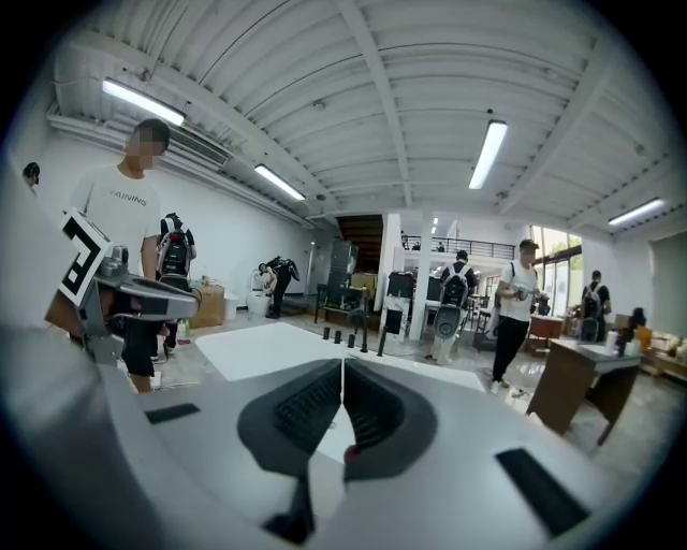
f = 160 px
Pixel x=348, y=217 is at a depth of 12.9 ft.
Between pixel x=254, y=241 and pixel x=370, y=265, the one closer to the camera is pixel x=254, y=241.
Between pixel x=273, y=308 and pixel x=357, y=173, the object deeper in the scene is pixel x=273, y=308.
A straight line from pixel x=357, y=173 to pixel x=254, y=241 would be 8.5 ft long.
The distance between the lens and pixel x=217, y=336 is 2.7 ft.
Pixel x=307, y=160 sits 7.1 ft from the camera.
